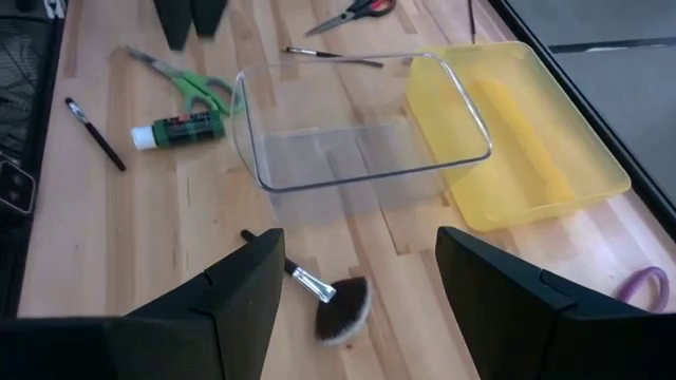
> Someone behind the camera has a finger on the broad brush at (317, 290). Should I tell them to slide it left or right to reach the thin dark brush at (95, 134)?
left
> Suppose the camera were aimed squarely at the broad brush at (317, 290). Which way, left or right, should it pan to center the green scissors at (191, 83)?
left
